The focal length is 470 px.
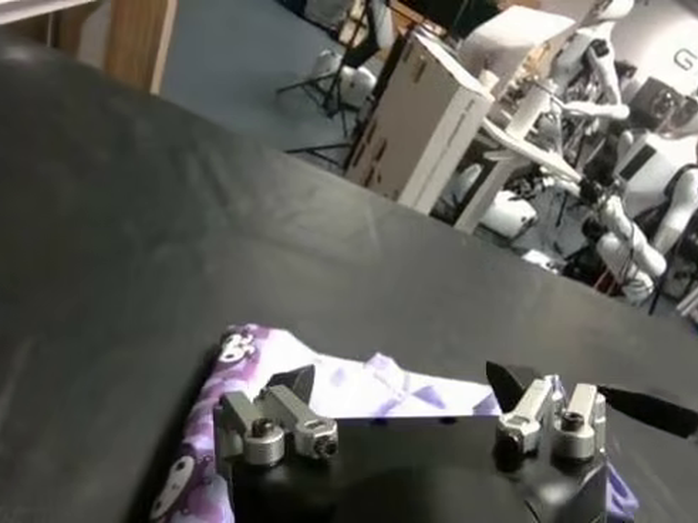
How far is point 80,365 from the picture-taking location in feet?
0.89

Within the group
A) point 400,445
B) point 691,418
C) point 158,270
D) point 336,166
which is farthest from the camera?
point 336,166

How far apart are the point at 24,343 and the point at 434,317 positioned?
330 mm

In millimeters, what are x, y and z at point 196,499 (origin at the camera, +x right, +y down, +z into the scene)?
(-64, 101, 201)

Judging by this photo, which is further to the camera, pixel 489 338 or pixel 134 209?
pixel 489 338

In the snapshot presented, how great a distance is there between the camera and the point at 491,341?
476 mm

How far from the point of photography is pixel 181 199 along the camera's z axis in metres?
0.43

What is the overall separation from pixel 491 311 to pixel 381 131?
1.37 meters

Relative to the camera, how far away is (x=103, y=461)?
237 millimetres

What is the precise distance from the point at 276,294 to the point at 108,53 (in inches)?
37.91

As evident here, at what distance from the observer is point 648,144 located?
1.85m

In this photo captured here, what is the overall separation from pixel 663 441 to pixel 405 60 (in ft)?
5.23

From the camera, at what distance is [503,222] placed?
115.61 inches

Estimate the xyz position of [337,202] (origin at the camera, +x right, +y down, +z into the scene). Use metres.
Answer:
(-0.013, -0.070, 0.562)

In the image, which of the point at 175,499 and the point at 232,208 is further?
the point at 232,208

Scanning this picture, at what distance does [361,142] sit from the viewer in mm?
2027

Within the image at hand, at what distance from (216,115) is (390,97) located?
3.856ft

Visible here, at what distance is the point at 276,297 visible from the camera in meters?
0.39

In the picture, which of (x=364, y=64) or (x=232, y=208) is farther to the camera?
(x=364, y=64)

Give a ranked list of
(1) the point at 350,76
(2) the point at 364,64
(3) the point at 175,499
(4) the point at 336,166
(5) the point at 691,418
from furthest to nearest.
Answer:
(2) the point at 364,64 → (1) the point at 350,76 → (4) the point at 336,166 → (5) the point at 691,418 → (3) the point at 175,499

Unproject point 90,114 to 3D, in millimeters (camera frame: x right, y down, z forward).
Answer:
(-252, -144, 474)

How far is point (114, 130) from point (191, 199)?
4.56 inches

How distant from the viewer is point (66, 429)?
9.49 inches
